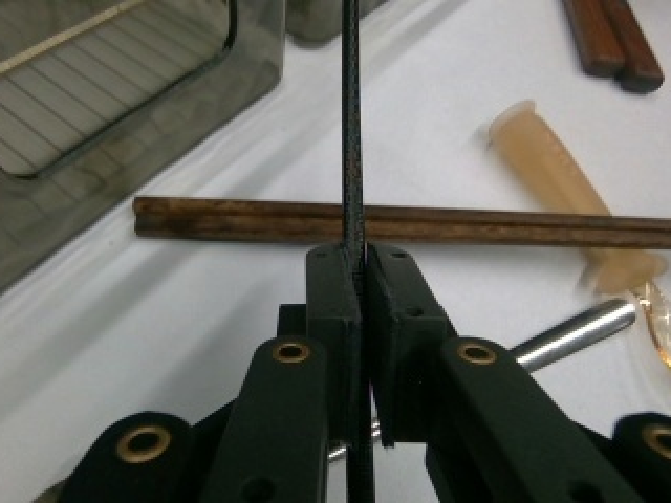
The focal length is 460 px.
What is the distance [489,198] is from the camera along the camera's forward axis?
0.176 meters

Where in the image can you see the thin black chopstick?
[351, 126]

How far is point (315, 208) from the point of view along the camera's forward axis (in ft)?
0.489

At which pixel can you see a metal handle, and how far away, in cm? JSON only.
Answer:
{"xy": [573, 334], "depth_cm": 15.0}

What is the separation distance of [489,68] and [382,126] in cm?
7.2

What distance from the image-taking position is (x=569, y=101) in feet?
0.703

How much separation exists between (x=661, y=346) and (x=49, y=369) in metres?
0.188

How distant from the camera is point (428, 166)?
0.592 ft

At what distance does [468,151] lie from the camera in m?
0.188

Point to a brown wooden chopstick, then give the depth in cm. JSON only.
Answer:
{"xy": [500, 225], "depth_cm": 15.1}

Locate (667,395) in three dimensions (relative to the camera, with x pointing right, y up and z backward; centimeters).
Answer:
(10.2, -4.4, -14.4)

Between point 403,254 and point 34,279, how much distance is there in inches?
4.42

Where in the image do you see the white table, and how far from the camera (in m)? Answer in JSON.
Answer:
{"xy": [133, 344], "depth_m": 0.128}

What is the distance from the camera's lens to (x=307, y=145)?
177 mm

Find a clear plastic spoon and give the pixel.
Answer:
(634, 269)

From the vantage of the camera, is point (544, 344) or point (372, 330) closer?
point (372, 330)

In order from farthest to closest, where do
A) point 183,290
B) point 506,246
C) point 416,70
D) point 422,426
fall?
point 416,70
point 506,246
point 183,290
point 422,426

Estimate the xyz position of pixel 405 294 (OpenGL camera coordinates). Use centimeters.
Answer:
(1.3, -0.8, -8.3)

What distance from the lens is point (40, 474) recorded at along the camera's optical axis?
109 mm

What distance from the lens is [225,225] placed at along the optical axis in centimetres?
14.5

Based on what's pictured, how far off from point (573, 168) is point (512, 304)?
0.059 meters

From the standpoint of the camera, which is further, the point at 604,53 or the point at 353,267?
the point at 604,53
